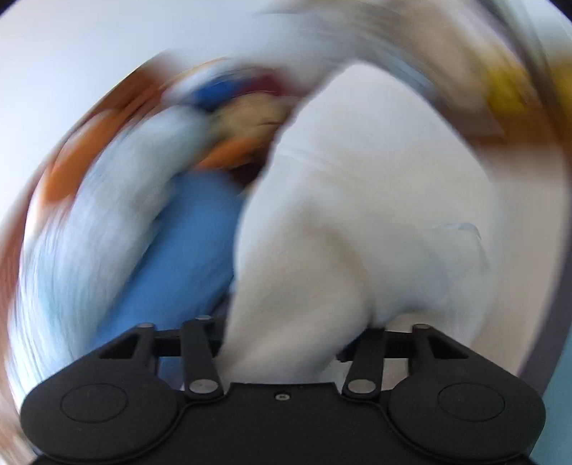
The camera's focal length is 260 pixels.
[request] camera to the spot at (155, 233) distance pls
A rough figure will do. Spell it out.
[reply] thirty-three centimetres
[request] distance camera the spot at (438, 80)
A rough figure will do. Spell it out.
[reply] eighty-eight centimetres
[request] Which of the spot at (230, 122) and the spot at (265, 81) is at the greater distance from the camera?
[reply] the spot at (265, 81)
